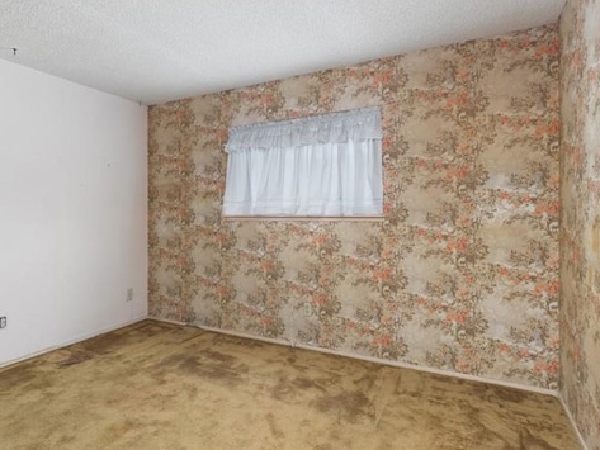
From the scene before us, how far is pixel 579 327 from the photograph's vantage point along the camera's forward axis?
2.02m

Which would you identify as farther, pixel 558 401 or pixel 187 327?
pixel 187 327

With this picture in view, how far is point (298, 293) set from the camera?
10.7ft

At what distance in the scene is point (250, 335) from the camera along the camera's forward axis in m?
3.49

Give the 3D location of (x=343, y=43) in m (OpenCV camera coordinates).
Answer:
(0.30, -1.31, 2.59)

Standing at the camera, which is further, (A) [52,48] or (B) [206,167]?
(B) [206,167]

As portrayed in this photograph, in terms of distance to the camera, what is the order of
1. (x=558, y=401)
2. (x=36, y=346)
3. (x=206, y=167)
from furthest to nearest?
1. (x=206, y=167)
2. (x=36, y=346)
3. (x=558, y=401)

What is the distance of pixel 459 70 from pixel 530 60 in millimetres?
418

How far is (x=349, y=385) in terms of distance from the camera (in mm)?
2554

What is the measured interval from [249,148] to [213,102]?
708 millimetres

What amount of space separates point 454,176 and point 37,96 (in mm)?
3468

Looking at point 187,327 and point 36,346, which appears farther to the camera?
point 187,327

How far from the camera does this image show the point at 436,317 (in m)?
2.76

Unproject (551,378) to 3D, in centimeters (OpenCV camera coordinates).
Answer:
(161, 99, 251)

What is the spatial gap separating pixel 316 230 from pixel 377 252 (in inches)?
21.9

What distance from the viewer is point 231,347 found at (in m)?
3.22

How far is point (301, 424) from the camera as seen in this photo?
208 cm

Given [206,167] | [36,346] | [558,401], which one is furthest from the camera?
[206,167]

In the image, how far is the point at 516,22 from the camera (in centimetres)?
239

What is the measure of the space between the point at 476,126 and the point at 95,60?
295 cm

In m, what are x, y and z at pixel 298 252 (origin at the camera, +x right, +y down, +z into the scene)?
(-0.03, 0.25, 3.25)

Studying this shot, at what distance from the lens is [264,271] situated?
3.41m

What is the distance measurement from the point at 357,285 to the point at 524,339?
1.15m
